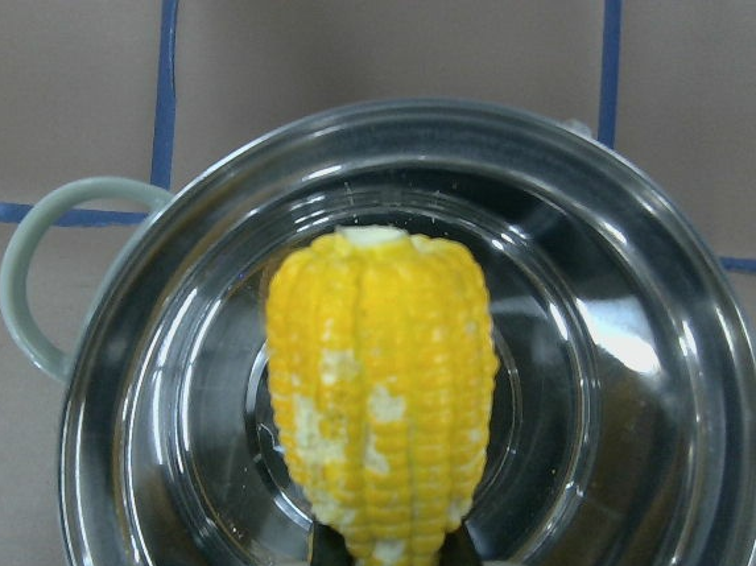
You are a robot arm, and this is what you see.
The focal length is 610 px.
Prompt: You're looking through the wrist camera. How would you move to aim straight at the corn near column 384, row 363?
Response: left by 3 mm, then up by 53 mm

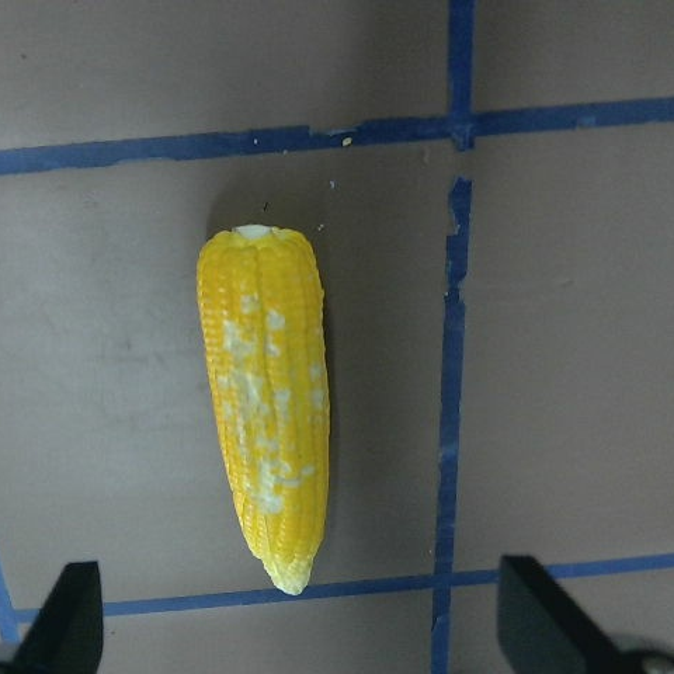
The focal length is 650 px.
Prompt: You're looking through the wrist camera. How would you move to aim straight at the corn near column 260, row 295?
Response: left by 7 mm, then up by 63 mm

